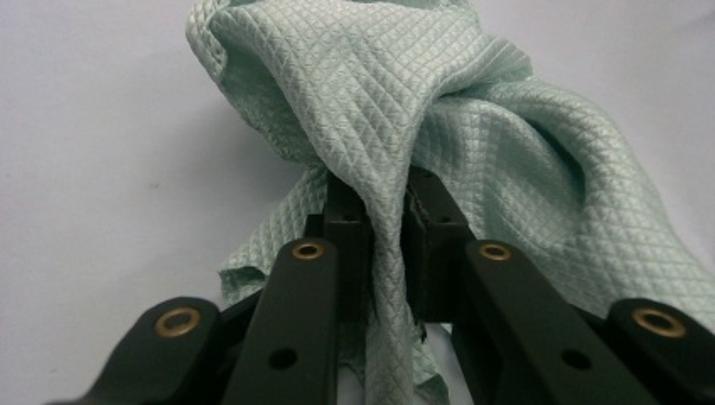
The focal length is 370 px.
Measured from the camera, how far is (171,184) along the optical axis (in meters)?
0.115

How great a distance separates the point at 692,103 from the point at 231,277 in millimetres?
199

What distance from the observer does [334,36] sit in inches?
3.31

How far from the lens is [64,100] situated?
122mm

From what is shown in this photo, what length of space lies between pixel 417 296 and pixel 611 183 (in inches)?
1.89

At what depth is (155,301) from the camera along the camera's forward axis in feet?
0.330

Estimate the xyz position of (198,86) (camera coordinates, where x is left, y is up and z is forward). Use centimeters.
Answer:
(5.7, 4.2, 13.1)

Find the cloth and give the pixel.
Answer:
(439,110)

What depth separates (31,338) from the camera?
3.68 inches

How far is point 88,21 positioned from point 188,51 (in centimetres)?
3.9

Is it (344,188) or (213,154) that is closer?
(344,188)

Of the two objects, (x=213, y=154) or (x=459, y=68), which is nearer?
(x=459, y=68)

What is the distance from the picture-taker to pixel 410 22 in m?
0.089

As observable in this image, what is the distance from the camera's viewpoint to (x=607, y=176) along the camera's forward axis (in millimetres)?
78

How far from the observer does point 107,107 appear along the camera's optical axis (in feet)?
0.403

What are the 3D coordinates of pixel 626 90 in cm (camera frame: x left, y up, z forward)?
(-11.6, 4.9, 15.7)

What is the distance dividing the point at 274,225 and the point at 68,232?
2.44 inches
